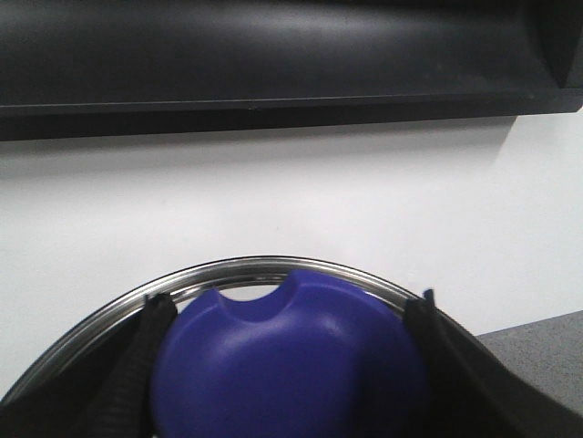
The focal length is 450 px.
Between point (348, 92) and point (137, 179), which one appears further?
point (137, 179)

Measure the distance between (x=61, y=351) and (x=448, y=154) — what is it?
1.386 feet

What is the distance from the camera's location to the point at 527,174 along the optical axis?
20.33 inches

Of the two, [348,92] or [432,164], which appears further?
[432,164]

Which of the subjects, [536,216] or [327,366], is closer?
[327,366]

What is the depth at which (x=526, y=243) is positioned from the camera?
1.810 ft

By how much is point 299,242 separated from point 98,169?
7.72 inches

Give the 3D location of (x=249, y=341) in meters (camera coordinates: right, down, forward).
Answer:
(-0.009, 0.029, 0.091)

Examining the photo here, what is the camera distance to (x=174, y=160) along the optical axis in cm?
37.6

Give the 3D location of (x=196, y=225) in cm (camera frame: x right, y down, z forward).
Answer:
(-8.6, 2.4, 40.2)

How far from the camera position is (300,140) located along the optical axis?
1.349 feet

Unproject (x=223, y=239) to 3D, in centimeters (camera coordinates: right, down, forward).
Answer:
(-6.4, 3.8, 41.7)

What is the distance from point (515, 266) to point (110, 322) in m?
0.539

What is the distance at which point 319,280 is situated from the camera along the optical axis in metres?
0.100

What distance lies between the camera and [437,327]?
0.084m

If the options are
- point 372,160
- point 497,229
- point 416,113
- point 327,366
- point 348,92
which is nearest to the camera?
point 327,366

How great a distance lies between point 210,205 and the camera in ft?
1.315

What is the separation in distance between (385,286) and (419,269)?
372 mm

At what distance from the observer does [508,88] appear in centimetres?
39.7

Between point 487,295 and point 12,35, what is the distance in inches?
21.76

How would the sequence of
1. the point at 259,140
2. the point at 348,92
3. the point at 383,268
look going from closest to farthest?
the point at 348,92 → the point at 259,140 → the point at 383,268

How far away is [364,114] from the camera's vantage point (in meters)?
0.352

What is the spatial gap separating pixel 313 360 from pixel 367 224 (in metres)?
0.380
